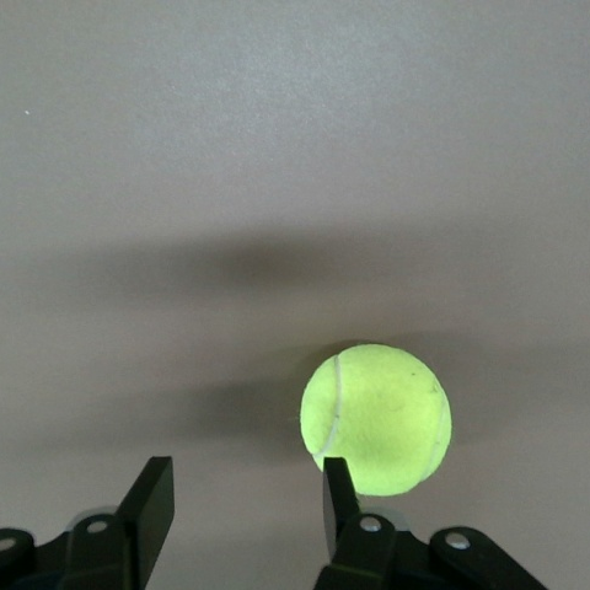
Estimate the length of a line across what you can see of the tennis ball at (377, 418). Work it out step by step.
Physical span ≈ 6.3 cm
Opposite edges: (313, 376), (440, 460)
Span in the image = √((440 − 313)² + (460 − 376)²) = 152 px
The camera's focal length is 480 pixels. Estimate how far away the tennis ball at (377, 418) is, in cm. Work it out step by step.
Distance from the camera = focal length × physical span ÷ span in the image = 480 × 6.3 ÷ 152 = 19.9 cm
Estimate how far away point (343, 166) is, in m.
0.213
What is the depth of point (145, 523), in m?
0.127
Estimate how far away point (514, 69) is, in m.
0.202
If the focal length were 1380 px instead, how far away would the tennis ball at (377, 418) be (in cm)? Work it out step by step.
Distance from the camera = focal length × physical span ÷ span in the image = 1380 × 6.3 ÷ 152 = 57.2 cm
